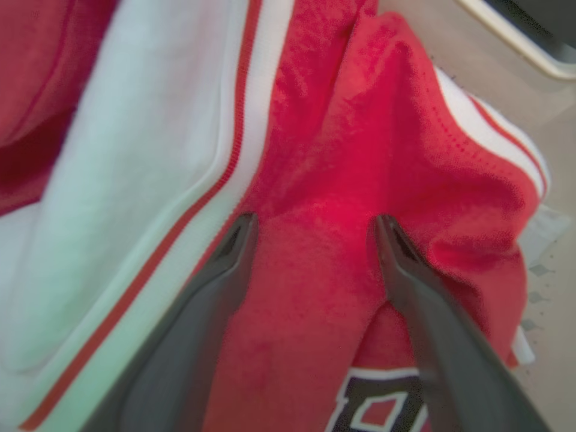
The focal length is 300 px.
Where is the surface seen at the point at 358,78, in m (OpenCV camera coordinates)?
(0.022, -0.043, 0.087)

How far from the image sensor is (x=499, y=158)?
0.076 meters

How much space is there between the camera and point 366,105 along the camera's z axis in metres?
0.090

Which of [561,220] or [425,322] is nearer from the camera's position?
[425,322]

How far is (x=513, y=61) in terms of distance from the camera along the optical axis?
0.098 m

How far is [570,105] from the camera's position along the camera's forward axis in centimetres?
9.9

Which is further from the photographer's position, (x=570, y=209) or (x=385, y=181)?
(x=570, y=209)

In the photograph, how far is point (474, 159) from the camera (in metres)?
0.077

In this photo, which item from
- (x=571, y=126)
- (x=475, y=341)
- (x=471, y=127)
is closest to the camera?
(x=475, y=341)

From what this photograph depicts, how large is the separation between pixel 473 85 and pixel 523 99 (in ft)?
0.066

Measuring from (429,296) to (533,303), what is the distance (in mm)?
102

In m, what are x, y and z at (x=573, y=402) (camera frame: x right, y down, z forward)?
(0.108, 0.072, 0.099)

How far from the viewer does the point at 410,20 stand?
104 millimetres

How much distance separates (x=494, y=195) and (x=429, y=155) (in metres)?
0.021

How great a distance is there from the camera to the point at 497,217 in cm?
7.9

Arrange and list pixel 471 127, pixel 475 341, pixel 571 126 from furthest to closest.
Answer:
pixel 571 126, pixel 471 127, pixel 475 341

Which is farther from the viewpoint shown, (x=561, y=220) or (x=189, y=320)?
(x=561, y=220)

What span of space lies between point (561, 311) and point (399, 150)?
0.106 meters

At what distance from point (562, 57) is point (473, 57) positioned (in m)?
0.029

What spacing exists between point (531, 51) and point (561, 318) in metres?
0.109

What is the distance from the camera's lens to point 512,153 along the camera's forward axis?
0.257 feet

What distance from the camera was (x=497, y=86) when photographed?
10.8 cm

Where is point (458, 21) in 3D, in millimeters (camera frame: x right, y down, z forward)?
(62, -71, 97)
